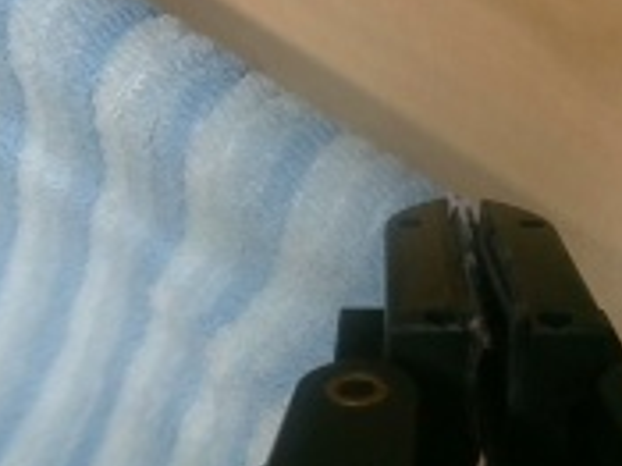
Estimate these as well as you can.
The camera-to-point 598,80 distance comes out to 194 mm.
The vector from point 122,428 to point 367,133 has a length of 92 mm.
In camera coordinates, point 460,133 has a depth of 195 mm.
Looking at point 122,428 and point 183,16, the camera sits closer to point 122,428.
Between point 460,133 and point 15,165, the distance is 107 mm.
